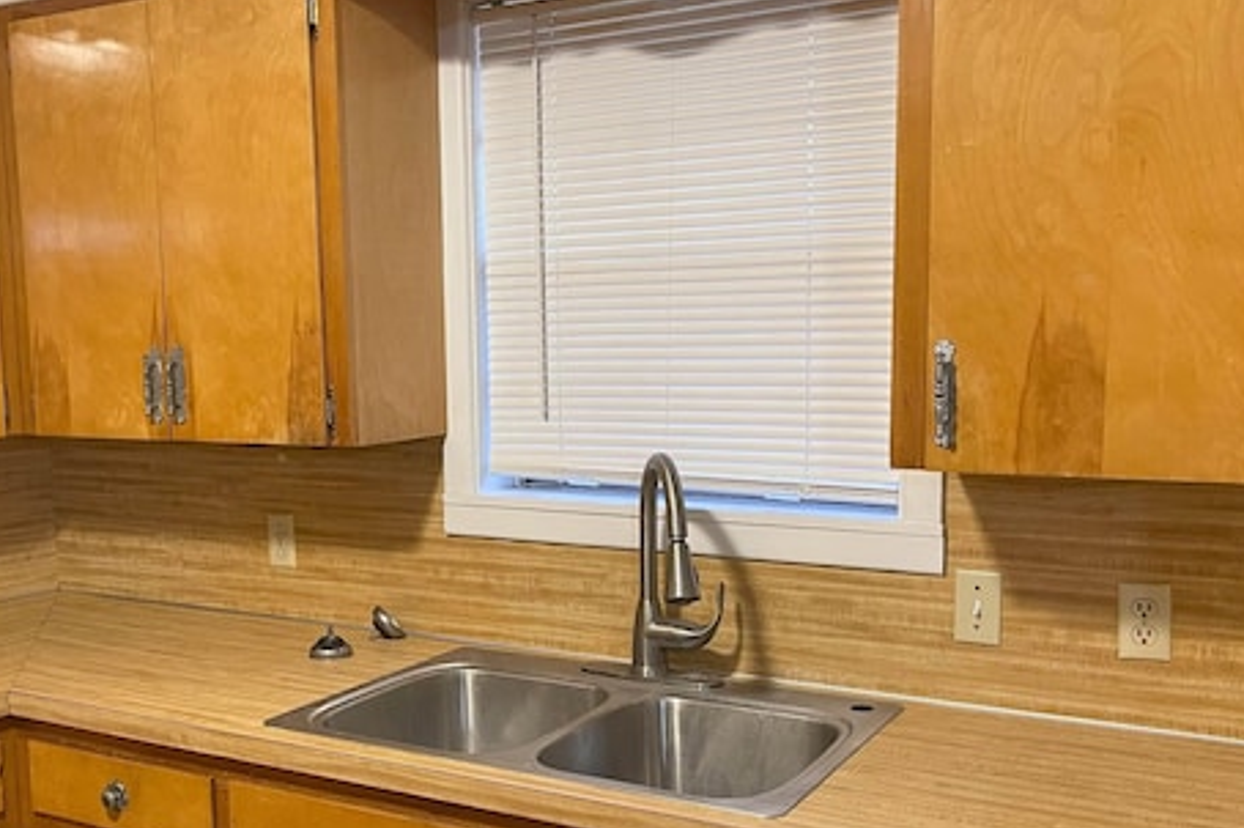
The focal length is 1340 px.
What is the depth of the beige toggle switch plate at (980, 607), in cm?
199.7
